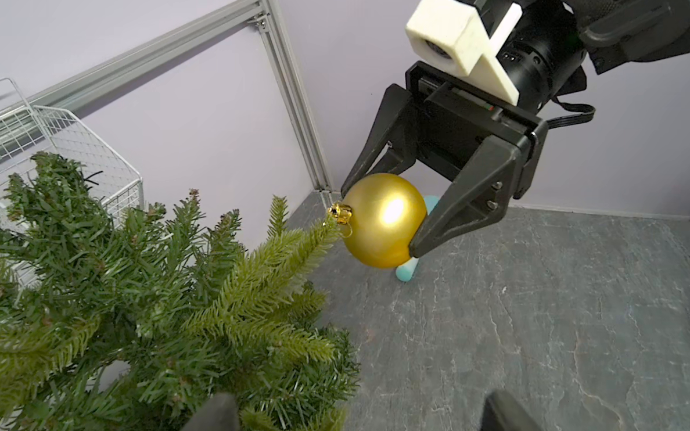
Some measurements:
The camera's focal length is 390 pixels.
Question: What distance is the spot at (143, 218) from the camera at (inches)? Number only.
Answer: 10

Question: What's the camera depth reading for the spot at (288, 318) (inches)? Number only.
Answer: 12

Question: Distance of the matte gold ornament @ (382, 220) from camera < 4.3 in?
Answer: No

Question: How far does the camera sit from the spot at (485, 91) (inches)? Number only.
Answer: 9

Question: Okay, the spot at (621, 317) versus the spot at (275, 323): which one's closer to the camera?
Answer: spot at (275, 323)

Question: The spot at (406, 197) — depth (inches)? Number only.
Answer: 9

